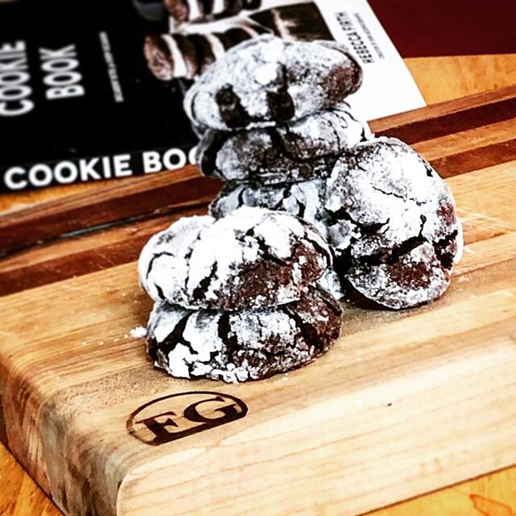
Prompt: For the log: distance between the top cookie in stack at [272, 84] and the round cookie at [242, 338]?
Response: 3.5 in.

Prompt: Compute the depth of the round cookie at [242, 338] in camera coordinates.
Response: 20.6 in.

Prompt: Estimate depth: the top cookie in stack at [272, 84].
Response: 22.0 in.

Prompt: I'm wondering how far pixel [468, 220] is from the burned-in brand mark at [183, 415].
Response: 5.7 in.

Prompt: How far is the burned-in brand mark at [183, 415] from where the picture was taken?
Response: 20.2 in.

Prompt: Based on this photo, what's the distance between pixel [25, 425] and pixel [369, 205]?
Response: 5.2 in.

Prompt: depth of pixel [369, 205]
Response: 21.4 in.

